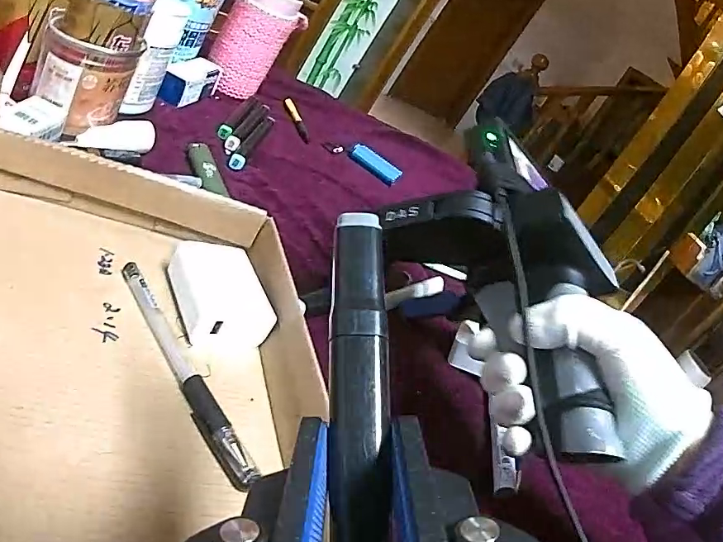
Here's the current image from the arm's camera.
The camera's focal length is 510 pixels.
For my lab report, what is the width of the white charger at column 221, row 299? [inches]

I'd say 1.9 inches.

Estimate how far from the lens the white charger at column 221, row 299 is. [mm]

Maybe 260 millimeters.

